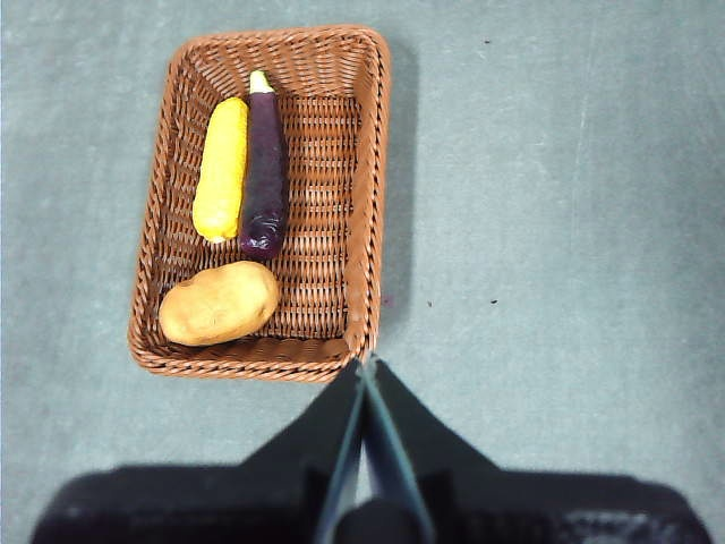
- Does the dark purple eggplant at column 263, row 170 have a width larger than 2 in?
A) No
B) Yes
- A) No
- Which way, left or right, should the basket at column 368, row 170 be dragged across the image to reach the orange-brown potato at column 218, row 304?
A) right
B) left
- B) left
- If the gripper fingers can only open to 2 in, is the yellow corn cob at column 221, row 169 narrow enough to fit between them?
A) No
B) Yes
- B) Yes
- Across the image, toward the yellow corn cob at column 221, row 169, which way does the basket at column 368, row 170 need to go? Left or right?
A) right
B) left
- B) left
- From this view, does the orange-brown potato at column 218, row 304 appear wider than 3 in?
A) No
B) Yes
- A) No
- Does the orange-brown potato at column 218, row 304 need to move down or up in the image so that it reaches the dark purple eggplant at column 263, row 170?
A) down
B) up
- B) up
- How should the dark purple eggplant at column 263, row 170 be displaced, using the camera's left/right, up/down and forward/back directions, so that it sits where the yellow corn cob at column 221, row 169 is?
A) 1.4 in left; 0.1 in up; 0.1 in forward
B) 1.4 in right; 0.1 in up; 0.1 in forward
- A) 1.4 in left; 0.1 in up; 0.1 in forward
- Considering only the image's vertical axis, to reach the basket at column 368, row 170, which way does the orange-brown potato at column 218, row 304 need to move?
A) up
B) down
- A) up
